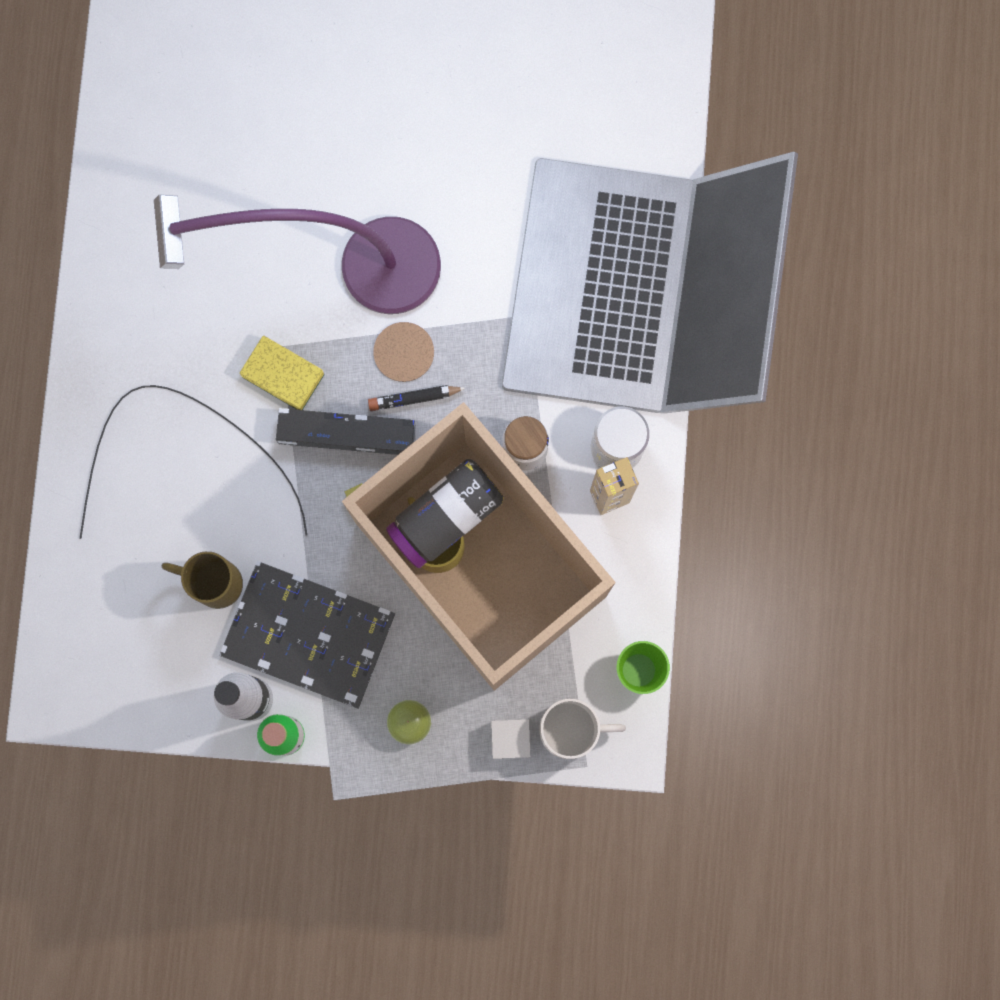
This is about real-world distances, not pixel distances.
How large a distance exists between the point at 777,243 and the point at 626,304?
25.2 centimetres

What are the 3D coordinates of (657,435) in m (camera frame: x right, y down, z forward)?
(0.219, -0.090, 2.568)

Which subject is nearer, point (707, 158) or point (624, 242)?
point (624, 242)

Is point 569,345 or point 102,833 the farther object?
point 102,833

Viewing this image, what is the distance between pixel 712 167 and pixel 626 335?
831mm

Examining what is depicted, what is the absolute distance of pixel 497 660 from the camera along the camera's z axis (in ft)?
8.274

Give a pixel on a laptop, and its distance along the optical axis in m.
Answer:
(650, 285), 2.584 m

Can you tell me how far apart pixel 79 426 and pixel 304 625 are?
1.388 feet

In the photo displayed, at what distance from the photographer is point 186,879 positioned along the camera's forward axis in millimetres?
3122

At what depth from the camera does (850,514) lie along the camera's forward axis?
10.521 feet

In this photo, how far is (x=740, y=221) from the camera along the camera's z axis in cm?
249.8

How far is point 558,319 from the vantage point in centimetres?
257.9

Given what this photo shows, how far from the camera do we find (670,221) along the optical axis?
102.25 inches

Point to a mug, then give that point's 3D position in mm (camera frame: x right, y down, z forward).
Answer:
(209, 579), at (-399, 109, 2537)

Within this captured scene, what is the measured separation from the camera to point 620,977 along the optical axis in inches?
121.98

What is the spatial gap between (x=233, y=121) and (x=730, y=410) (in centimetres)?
105.9

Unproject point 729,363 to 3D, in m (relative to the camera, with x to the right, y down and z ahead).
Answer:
(0.305, -0.182, 2.456)

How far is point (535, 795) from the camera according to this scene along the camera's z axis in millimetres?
3141

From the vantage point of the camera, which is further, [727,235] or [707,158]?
[707,158]
